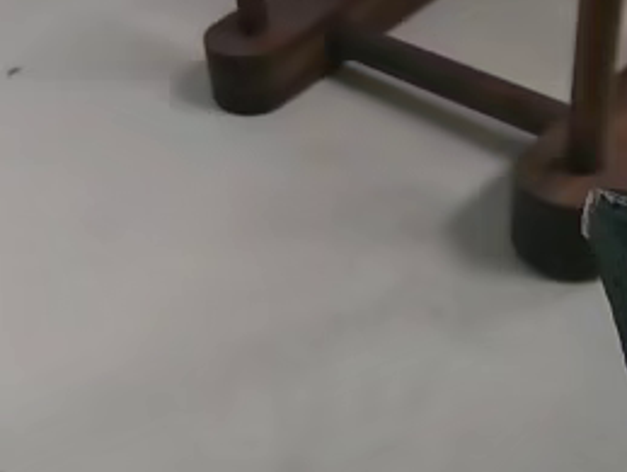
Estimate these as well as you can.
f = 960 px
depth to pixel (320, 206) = 22.2 centimeters
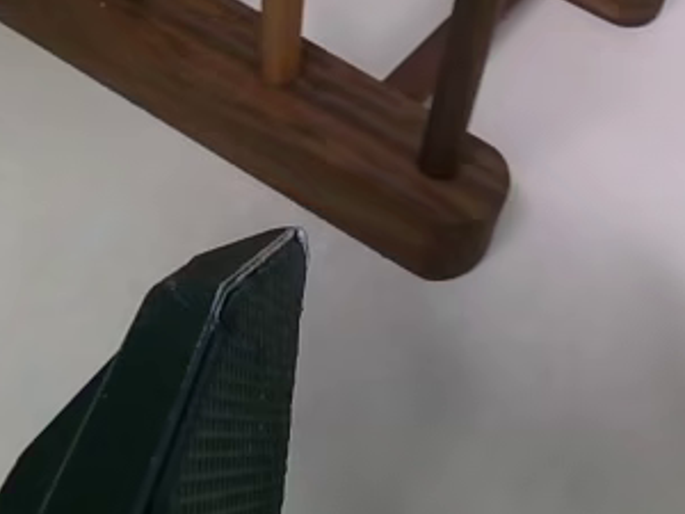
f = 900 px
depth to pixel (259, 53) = 18.1 centimeters
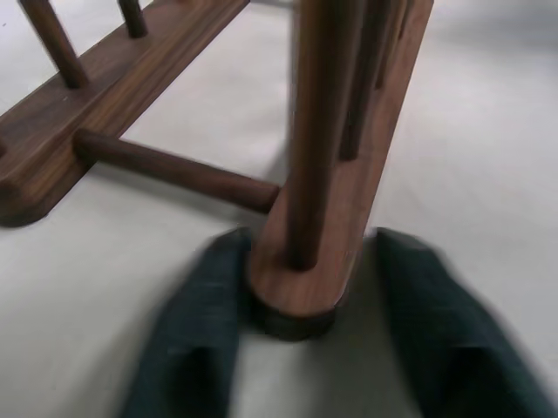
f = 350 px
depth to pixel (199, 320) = 6.6 centimeters
